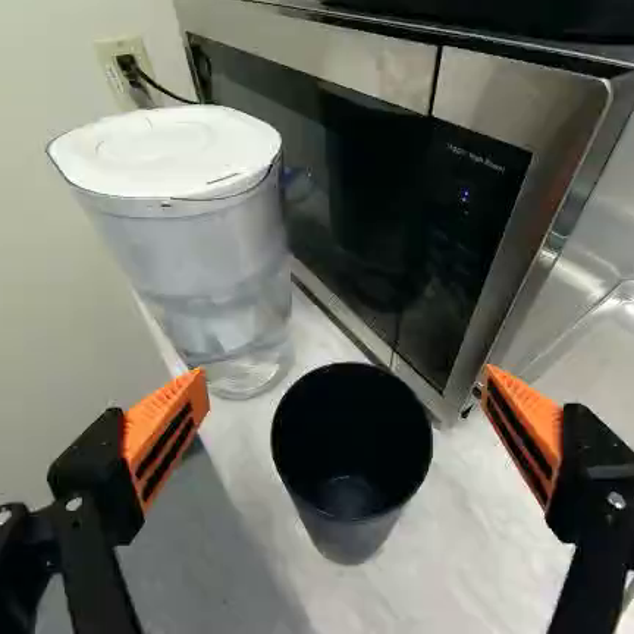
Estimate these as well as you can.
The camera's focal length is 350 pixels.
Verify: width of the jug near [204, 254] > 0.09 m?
Yep.
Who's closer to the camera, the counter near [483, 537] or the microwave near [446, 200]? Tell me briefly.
The microwave.
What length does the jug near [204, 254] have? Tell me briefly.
0.250 m.
